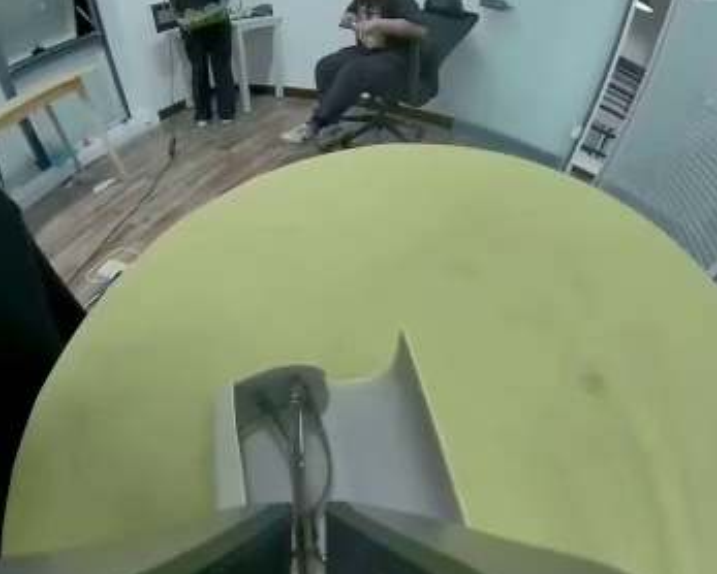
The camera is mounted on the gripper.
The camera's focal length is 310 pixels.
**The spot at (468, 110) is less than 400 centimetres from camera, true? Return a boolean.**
True

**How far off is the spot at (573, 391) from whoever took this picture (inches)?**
About 7.4 inches.

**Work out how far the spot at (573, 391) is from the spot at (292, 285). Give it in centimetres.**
About 20.6 centimetres.

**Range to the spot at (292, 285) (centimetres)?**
About 22.0 centimetres.

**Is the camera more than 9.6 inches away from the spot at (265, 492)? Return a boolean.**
False

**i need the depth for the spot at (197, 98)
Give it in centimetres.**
About 208.6 centimetres.

